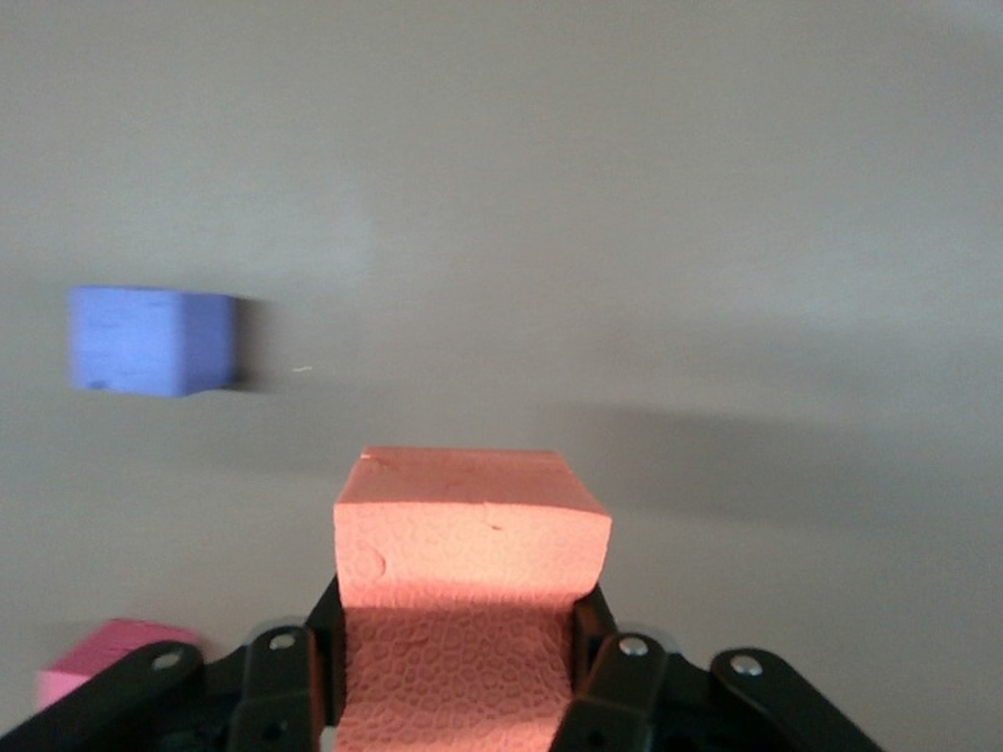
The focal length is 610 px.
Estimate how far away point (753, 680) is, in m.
0.102
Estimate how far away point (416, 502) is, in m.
0.136
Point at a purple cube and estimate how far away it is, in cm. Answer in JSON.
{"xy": [141, 340], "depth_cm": 33.7}
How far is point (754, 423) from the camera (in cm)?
37.6
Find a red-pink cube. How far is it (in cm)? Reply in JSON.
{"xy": [119, 635], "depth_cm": 40.7}
